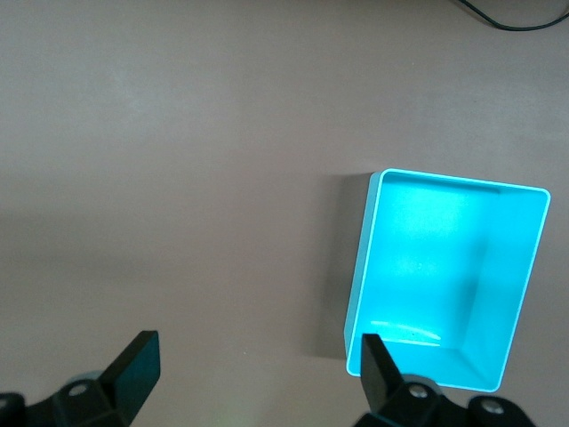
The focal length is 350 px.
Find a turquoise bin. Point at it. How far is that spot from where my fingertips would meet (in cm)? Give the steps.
Where the fingertips would meet: at (263, 340), depth ≈ 16.4 cm
Turquoise bin: at (391, 213), depth ≈ 58.3 cm
Ahead = object depth − fingertip depth = 58.3 − 16.4 = 41.9 cm
Right of the fingertips ≈ 18.9 cm
Down from the fingertips ≈ -6.1 cm
Distance = √(ahead² + right² + down²) = √(41.9² + 18.9² + (-6.1)²) = 46.4 cm
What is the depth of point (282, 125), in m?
0.560
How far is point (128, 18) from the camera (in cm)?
53.4
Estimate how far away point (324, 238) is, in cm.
59.3
